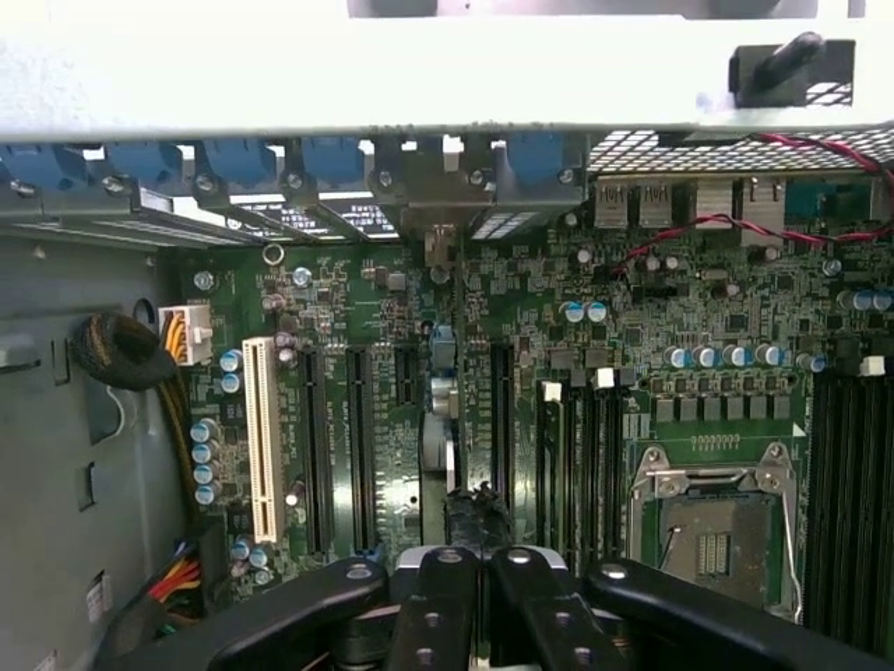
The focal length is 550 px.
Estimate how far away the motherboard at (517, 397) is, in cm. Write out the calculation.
Real size ≈ 30.5 cm
Endpoints: (189, 385), (881, 412)
Size in the image = √((881 − 189)² + (412 − 385)²) = 693 px
Distance = focal length × real size ÷ size in the image = 550 × 30.5 ÷ 693 = 24.2 cm
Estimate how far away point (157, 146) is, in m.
0.109
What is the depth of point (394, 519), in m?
0.244
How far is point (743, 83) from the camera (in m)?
0.084
